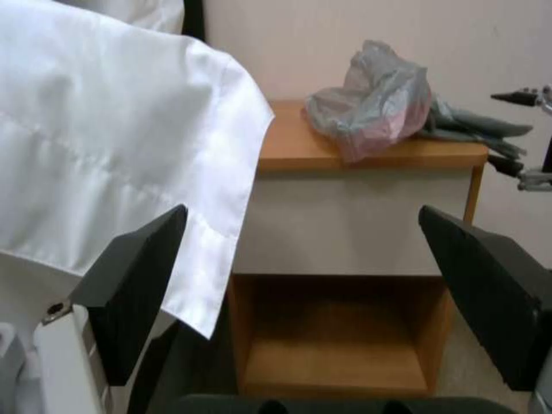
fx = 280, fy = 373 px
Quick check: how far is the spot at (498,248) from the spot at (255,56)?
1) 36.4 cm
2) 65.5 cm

2

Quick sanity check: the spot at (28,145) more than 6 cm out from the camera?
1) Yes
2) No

1

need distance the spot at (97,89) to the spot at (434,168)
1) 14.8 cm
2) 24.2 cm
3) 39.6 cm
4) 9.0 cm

3

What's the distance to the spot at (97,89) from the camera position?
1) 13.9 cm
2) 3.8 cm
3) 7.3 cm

1

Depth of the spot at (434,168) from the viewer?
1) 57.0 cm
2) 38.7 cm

2

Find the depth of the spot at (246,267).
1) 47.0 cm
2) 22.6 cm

1

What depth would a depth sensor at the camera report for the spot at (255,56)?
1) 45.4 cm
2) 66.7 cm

2

